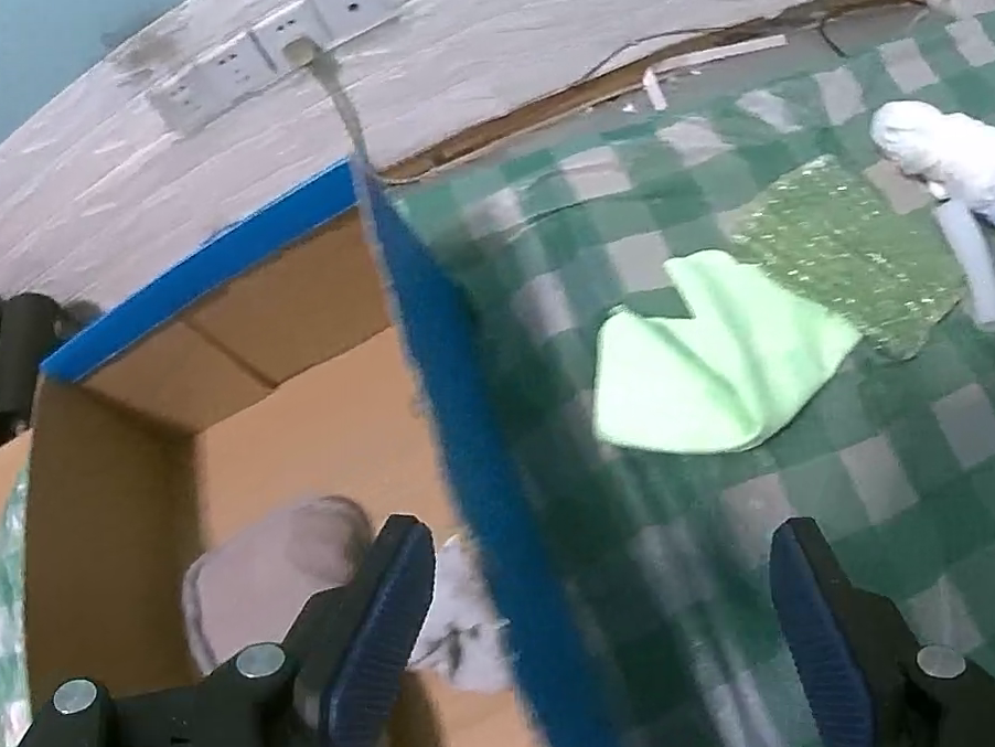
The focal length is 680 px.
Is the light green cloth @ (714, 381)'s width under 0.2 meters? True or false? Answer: true
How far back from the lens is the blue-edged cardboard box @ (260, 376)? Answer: about 35 centimeters
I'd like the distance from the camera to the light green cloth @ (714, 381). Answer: about 27 centimeters
